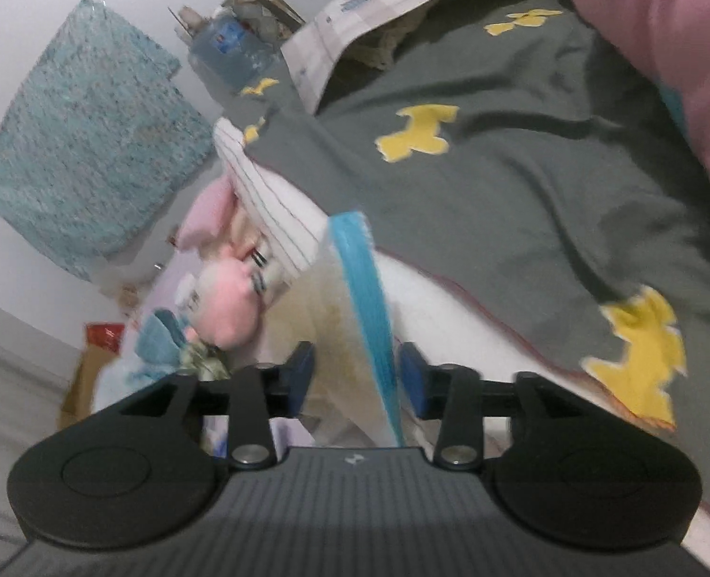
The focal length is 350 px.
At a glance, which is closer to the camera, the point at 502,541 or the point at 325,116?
the point at 502,541

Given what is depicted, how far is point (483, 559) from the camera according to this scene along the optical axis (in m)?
0.03

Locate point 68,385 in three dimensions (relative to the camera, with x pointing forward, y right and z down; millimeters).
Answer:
(1486, -1637, 553)

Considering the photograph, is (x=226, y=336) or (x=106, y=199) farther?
(x=106, y=199)

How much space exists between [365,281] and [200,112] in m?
1.85

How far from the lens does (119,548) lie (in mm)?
31

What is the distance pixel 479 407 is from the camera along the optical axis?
0.08m

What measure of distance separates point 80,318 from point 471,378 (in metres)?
2.06

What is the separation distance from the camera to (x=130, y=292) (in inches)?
65.14

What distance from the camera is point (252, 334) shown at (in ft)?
1.29

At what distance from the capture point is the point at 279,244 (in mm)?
343

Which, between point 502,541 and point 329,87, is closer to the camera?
point 502,541

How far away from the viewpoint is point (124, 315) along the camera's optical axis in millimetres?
1669

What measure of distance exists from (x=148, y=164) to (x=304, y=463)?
76.31 inches

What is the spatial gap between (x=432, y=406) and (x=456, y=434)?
32mm

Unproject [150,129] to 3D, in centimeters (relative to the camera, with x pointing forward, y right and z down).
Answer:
(143.1, -102.1, -79.0)

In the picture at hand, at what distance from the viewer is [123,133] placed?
1.40 meters
